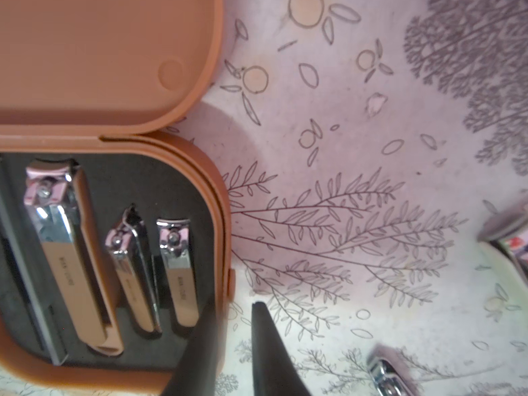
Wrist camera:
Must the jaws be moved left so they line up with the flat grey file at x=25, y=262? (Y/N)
Y.
